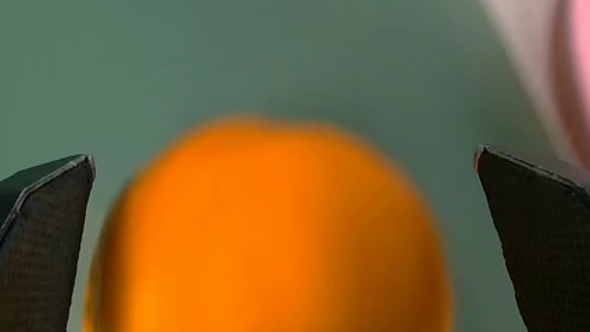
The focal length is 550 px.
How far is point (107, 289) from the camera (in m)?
0.084
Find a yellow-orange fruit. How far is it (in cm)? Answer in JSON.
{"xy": [268, 306], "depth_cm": 7.7}
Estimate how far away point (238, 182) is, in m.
0.084
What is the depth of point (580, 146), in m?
0.172
